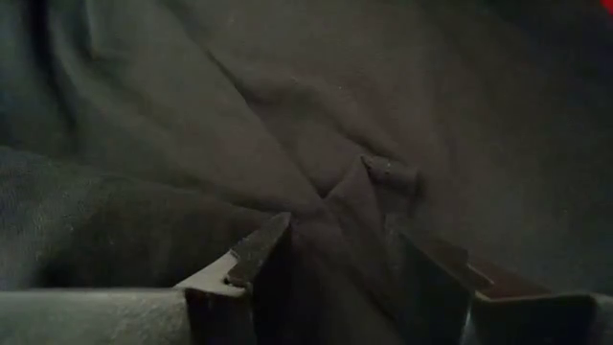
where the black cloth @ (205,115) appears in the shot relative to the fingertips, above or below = above
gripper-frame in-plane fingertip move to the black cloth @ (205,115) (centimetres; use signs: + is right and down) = (-5.9, -3.1)
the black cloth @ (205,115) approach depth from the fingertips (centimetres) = 5.1
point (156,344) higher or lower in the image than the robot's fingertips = lower
